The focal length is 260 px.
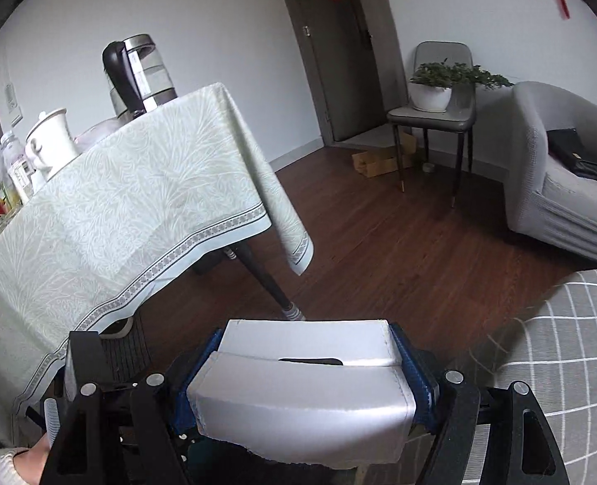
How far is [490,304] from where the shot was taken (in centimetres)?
64.5

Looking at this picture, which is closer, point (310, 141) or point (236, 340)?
point (236, 340)

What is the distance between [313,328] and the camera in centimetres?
10.9

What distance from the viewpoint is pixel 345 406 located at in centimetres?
6.5

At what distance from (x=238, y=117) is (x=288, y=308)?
1.849 feet

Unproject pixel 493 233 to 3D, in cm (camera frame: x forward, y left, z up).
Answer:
(87.1, -84.5, 5.4)

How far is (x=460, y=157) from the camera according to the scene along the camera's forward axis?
3.062ft

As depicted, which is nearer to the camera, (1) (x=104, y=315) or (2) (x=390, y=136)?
(1) (x=104, y=315)

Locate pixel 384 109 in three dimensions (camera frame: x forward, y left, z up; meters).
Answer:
(2.401, -0.922, 1.464)

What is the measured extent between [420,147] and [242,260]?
140.3 cm

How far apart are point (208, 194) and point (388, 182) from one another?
4.012 feet

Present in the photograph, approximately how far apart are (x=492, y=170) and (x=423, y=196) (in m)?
0.530

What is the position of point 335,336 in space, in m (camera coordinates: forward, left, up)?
(0.104, -0.016, -0.040)

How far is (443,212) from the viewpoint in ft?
3.499

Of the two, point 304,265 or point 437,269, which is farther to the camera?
point 437,269

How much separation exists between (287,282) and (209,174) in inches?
25.68

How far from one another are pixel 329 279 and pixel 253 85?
151.2 centimetres

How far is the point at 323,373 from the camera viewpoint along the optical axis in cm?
8.2

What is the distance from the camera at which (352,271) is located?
940 mm

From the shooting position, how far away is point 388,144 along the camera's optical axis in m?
1.873

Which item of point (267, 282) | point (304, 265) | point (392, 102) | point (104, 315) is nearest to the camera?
point (104, 315)

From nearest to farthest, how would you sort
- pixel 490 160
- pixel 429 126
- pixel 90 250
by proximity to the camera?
pixel 90 250
pixel 429 126
pixel 490 160

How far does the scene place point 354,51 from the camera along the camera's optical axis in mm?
1894
